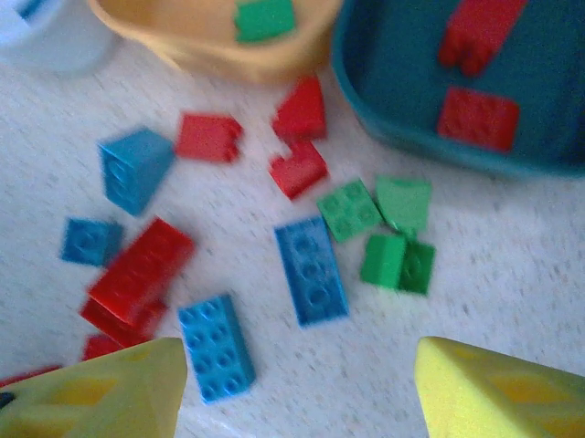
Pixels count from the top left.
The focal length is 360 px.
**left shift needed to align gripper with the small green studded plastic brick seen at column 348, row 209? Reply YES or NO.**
NO.

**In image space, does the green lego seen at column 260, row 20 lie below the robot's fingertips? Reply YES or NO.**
NO.

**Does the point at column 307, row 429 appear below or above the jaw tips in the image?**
Below.

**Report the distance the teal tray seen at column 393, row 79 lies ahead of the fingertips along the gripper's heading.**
19.1 centimeters.

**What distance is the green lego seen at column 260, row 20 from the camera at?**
24.3 centimeters.

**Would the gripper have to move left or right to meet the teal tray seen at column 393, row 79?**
Right.

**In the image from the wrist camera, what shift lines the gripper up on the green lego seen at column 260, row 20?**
Left 2.5 centimeters and up 8.9 centimeters.

